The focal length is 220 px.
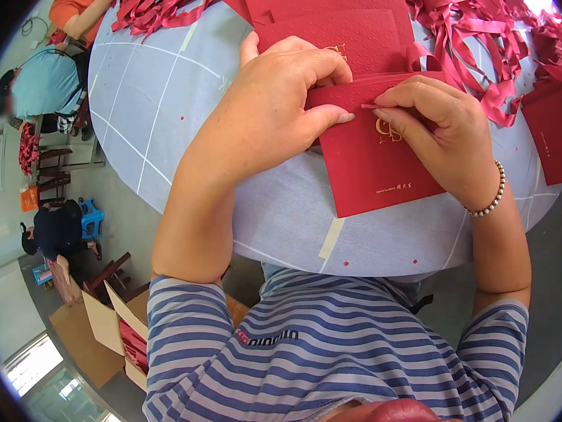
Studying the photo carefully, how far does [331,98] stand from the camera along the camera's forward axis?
0.16 meters

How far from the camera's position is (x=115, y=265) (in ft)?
4.86

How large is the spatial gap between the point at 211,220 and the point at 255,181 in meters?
0.09

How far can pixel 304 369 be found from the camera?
169 millimetres

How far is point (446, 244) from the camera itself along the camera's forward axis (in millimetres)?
212

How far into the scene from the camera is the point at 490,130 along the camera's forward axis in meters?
0.17

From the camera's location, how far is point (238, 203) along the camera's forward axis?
258mm

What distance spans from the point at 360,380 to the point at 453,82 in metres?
0.34

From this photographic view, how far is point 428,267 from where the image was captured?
223 mm

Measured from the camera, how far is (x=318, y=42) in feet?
0.51

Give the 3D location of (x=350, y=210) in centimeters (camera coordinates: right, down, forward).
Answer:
(7.5, -0.1, 22.7)

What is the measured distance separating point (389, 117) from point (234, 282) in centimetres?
130.8

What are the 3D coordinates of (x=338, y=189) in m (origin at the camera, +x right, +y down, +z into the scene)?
(0.059, -0.022, 0.216)

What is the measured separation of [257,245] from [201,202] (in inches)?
4.95

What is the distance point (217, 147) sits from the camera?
0.12 m

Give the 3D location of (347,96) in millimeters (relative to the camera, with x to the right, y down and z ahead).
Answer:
(54, -96, 156)
